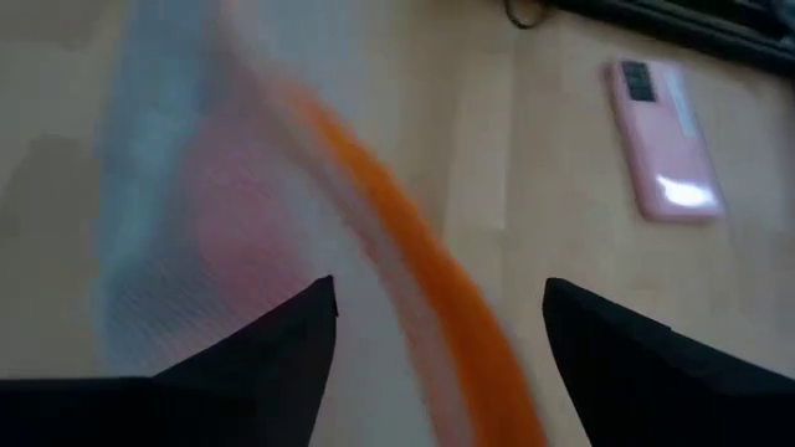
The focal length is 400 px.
left or right from the fingertips to the pink case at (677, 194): right
the pink case offset from fingertips along pointing direction (m): 0.210
